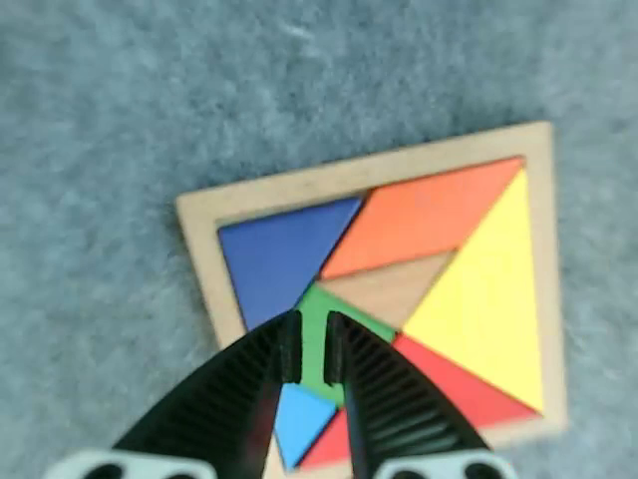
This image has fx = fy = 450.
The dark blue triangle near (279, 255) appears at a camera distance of 6 in.
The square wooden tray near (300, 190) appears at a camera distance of 6 in.
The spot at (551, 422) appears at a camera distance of 7 in.
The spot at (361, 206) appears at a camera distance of 6 in.
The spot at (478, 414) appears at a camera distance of 7 in.
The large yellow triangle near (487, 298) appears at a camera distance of 6 in.
